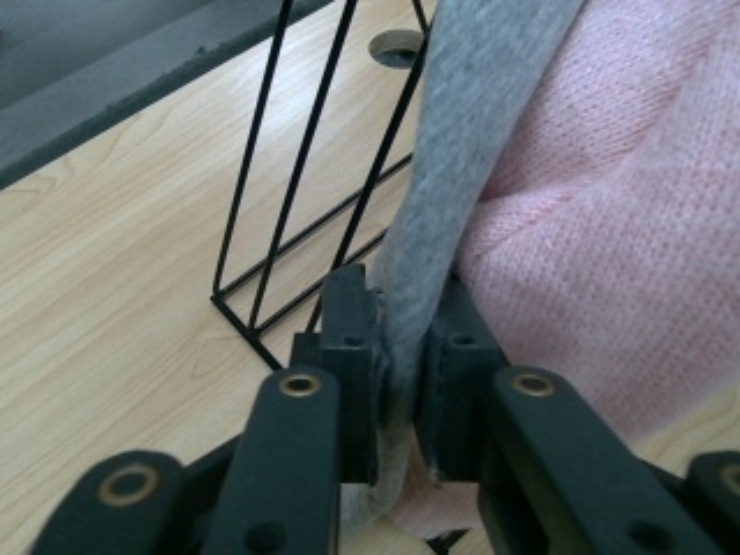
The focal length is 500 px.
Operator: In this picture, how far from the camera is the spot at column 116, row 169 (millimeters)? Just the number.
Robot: 306
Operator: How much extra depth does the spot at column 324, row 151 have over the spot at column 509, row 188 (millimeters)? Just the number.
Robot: 228
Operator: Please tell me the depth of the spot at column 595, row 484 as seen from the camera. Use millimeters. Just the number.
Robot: 52
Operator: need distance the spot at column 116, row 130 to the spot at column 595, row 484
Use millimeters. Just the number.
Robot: 355
